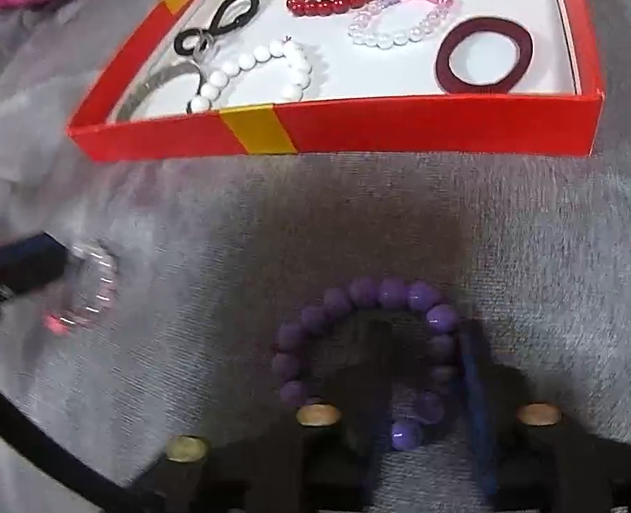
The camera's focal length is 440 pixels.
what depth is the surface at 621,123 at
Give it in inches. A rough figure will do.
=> 5 inches from the camera.
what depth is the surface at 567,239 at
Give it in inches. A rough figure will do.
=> 5 inches from the camera.
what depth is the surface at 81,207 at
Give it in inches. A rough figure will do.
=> 9 inches from the camera.
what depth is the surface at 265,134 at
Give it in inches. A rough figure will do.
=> 7 inches from the camera.
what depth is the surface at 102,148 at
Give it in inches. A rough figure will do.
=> 9 inches from the camera.
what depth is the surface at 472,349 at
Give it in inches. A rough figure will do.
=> 4 inches from the camera.
